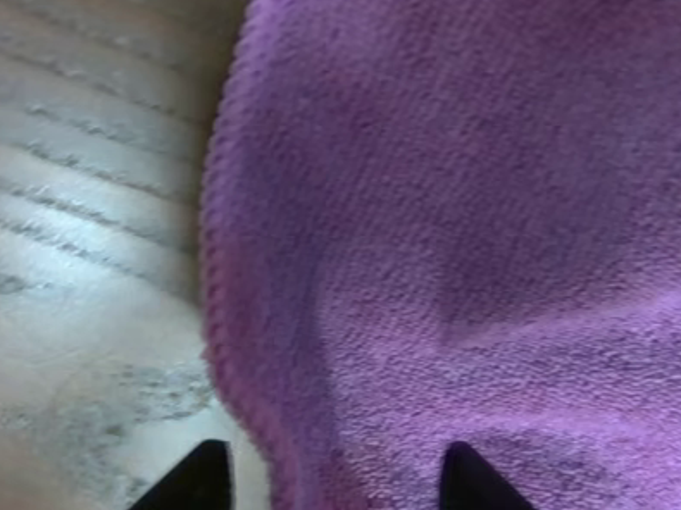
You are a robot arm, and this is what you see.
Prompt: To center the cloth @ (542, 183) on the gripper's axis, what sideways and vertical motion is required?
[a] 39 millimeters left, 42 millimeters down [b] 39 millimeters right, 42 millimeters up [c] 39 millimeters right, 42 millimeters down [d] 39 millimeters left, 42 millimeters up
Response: b

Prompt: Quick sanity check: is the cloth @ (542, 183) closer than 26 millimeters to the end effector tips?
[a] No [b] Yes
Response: a

